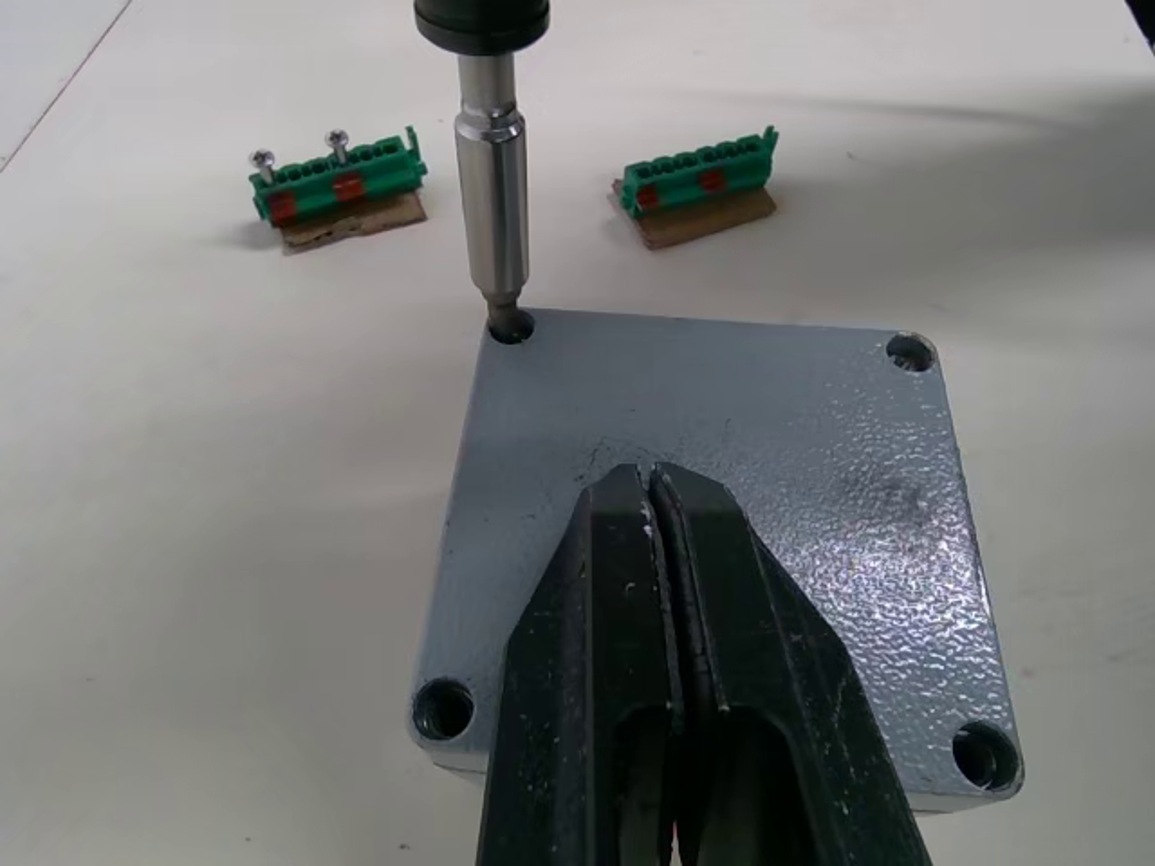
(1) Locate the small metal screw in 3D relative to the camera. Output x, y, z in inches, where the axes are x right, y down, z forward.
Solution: (-2.7, -3.3, 7.8)
